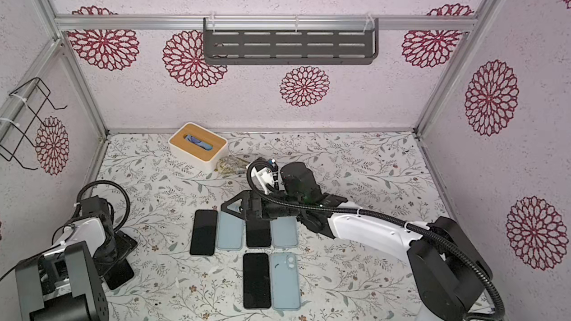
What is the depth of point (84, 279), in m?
0.466
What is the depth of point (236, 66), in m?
1.069
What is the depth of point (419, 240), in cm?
49.6
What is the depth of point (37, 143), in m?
0.897
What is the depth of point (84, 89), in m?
1.103
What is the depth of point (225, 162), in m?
1.100
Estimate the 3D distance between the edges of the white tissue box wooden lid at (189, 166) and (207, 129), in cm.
15.0
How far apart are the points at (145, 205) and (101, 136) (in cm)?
40.1
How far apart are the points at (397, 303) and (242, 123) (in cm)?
76.3
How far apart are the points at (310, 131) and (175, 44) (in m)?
0.569
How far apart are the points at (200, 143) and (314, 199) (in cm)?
55.3
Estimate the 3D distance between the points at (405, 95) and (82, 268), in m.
1.116
